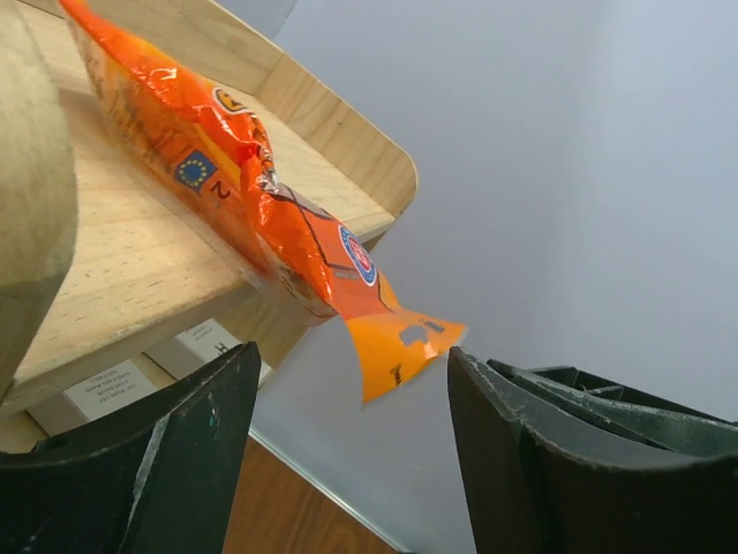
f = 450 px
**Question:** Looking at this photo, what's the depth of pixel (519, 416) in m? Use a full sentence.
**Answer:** Pixel (519, 416) sits 0.087 m from the camera.

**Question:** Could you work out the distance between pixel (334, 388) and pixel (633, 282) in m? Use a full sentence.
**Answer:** Between pixel (334, 388) and pixel (633, 282), the distance is 0.459 m.

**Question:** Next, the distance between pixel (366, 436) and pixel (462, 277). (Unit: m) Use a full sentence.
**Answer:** From pixel (366, 436) to pixel (462, 277) it is 0.309 m.

